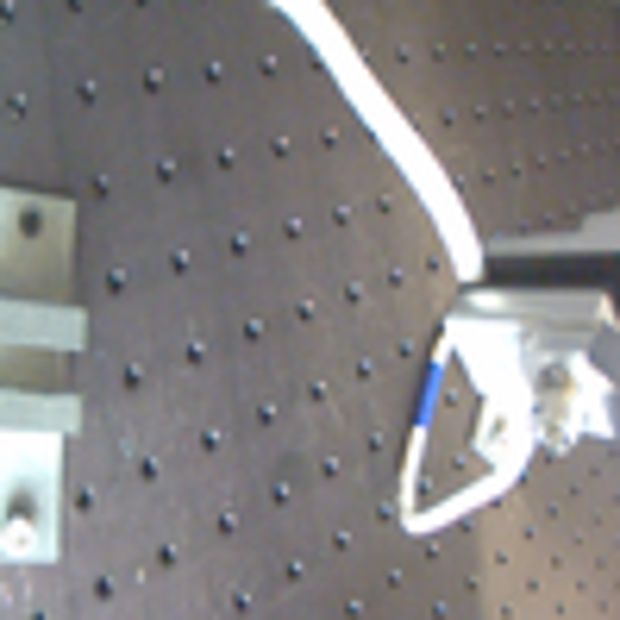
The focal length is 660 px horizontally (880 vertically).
Q: Does point (428,610) or point (178,541) sit farther from the camera? Use a full sentence.
A: Of point (428,610) and point (178,541), the more distant from the viewpoint is point (428,610).
Q: From the camera, how far is point (441,353)? (Unit: cm) Use a full sentence.
A: Seen from the camera, point (441,353) lies at a depth of 29.7 centimetres.
Q: Depth estimate for point (9,165), please. (Unit: cm) Tell me briefly.
A: Point (9,165) lies at roughly 19.6 centimetres from the camera.
Q: Judging by depth only, is point (72,529) nearer to the viewer than point (228,341)?
A: Yes
Q: the depth at point (40,78)? (Unit: cm) Tell me briefly.
A: The camera is separated from point (40,78) by 20.2 centimetres.
